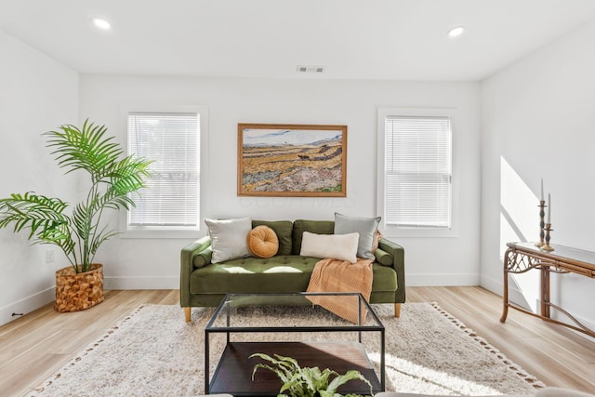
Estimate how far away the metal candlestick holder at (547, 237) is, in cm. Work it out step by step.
Opposite edges: (547, 223), (547, 251)
Physical size: about 23.4 cm
Size in the image = 251 - 223 = 28 px
Focal length: about 300 px
Distance from the camera = focal length * physical size / size in the image = 300 * 23.4 / 28 = 250.7 cm
